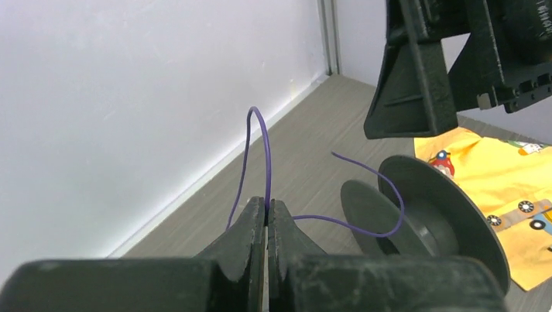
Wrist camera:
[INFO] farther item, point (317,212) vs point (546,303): point (317,212)
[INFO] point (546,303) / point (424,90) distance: 405 mm
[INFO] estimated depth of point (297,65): 785 mm
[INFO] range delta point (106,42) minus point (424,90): 292 mm
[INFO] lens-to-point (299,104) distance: 782 mm
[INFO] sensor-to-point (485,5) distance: 173 mm
